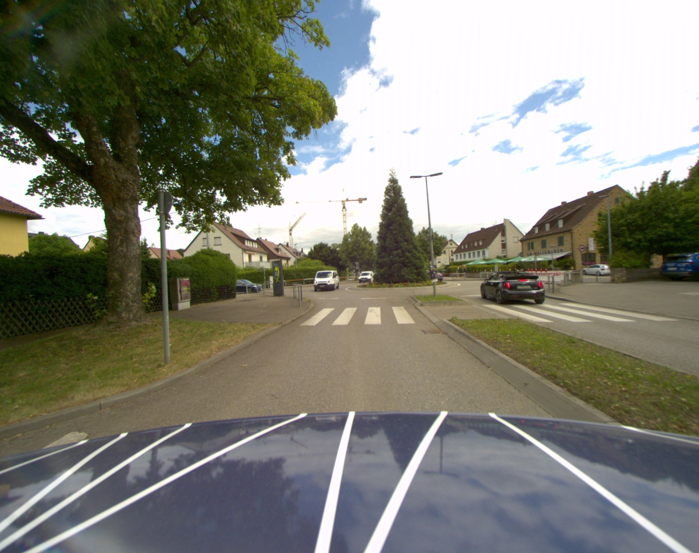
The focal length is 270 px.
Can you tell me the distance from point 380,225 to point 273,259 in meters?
36.5

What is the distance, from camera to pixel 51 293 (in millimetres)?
7903

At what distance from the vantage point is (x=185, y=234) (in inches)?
492

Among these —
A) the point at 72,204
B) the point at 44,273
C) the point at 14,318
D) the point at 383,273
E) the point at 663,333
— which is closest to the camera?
the point at 663,333

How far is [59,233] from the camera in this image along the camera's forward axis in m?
43.9

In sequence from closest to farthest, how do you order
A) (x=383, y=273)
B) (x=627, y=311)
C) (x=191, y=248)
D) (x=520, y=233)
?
1. (x=627, y=311)
2. (x=383, y=273)
3. (x=191, y=248)
4. (x=520, y=233)

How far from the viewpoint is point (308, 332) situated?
793 centimetres

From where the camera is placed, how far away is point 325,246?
5571 centimetres

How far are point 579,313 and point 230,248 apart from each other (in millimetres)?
43587

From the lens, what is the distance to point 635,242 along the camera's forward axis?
58.4 feet

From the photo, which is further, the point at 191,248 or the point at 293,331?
the point at 191,248

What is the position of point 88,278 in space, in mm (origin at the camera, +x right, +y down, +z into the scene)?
(-8473, 46, 8936)

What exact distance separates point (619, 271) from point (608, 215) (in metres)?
4.94

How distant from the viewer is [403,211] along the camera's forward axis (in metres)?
27.9

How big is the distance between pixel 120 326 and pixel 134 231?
92.4 inches

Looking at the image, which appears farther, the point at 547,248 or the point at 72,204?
the point at 547,248

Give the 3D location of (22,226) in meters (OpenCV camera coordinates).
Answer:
(-23.08, -3.48, 19.48)

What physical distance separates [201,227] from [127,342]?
7759 millimetres

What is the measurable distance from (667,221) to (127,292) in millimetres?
27755

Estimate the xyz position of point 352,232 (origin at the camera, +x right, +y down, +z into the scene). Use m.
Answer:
(0.55, -8.90, 54.72)

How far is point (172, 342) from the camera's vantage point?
6374 millimetres

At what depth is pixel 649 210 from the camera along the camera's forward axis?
18.2 meters

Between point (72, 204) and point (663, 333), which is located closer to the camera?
point (663, 333)
